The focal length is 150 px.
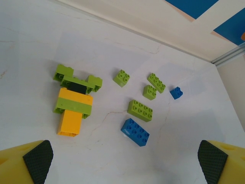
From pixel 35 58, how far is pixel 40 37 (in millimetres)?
57

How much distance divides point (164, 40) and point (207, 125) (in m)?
0.37

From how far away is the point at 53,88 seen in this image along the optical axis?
29.6 cm

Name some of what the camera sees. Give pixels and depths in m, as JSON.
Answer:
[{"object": "small blue brick", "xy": [176, 93], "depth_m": 0.487}, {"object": "part-built lego carrot", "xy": [74, 101], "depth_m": 0.276}, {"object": "blue two-by-four brick", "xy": [134, 132], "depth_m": 0.337}]

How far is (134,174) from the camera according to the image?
31.6cm

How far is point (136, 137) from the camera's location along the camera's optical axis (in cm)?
33.4

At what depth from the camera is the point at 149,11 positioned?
0.50 meters

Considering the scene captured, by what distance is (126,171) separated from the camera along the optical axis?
310 millimetres

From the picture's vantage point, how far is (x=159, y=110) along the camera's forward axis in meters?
0.44

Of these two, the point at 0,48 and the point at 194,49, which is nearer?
the point at 0,48

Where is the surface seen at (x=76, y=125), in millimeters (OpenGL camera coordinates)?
(-79, -58, -261)

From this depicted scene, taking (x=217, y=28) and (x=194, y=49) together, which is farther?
(x=194, y=49)

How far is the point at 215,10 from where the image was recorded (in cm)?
52.6

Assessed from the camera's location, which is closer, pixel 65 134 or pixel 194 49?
pixel 65 134

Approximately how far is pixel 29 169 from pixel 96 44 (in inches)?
14.73

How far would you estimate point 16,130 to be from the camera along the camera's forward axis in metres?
0.24

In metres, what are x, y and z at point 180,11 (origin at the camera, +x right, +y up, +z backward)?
(0.200, 0.275, -0.513)

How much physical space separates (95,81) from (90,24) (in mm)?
202
